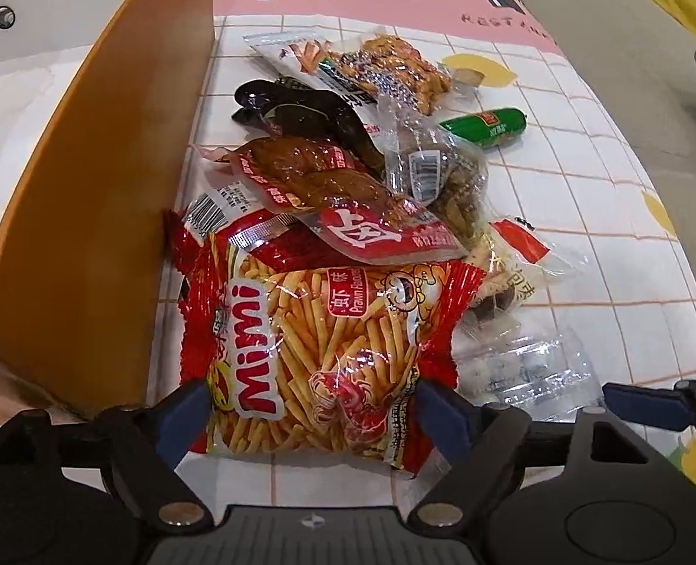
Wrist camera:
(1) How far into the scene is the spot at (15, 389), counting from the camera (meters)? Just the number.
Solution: 0.078
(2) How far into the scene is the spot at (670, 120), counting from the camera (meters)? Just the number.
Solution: 0.370
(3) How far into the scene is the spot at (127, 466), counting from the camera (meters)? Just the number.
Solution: 0.070
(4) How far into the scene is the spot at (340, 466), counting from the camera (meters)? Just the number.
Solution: 0.162
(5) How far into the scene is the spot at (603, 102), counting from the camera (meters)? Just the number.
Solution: 0.348
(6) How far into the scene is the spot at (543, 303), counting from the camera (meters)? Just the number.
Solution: 0.216
